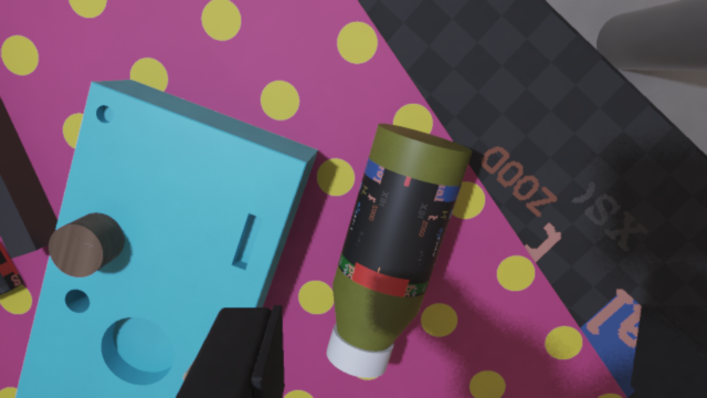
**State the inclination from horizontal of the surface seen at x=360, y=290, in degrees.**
25 deg

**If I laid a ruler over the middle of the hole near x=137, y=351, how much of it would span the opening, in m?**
0.03 meters

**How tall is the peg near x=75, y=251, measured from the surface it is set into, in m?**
0.02 meters

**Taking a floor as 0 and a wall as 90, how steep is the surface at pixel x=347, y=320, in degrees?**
41 deg

